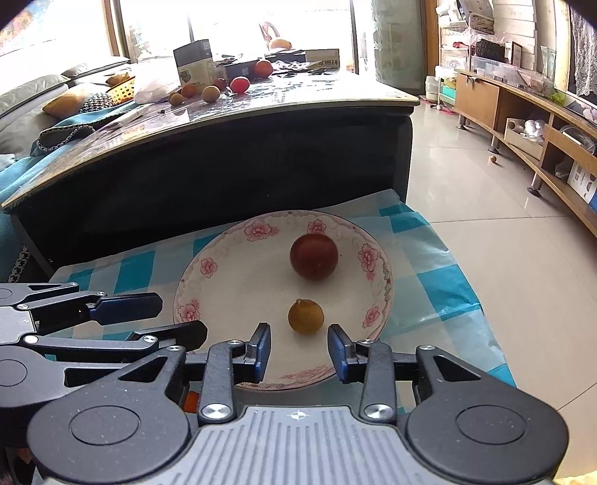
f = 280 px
Tell which is farther away: the spot at pixel column 455, row 69 or the floral plate at column 194, row 287. Answer: The spot at pixel column 455, row 69
Which of the dark red round fruit at column 314, row 256 or the spot at pixel column 172, row 215 is the shorter distance from the camera? Answer: The dark red round fruit at column 314, row 256
Next, the distance between the dark red round fruit at column 314, row 256 and the floral plate at column 194, row 287. In mm, please. Answer: 113 mm
depth from camera for the spot at pixel column 453, row 100
In mm, please. Answer: 1459 mm
If I'm looking through this camera, how far away is the small yellow-brown fruit at column 305, row 316 (mm)? Answer: 205 mm
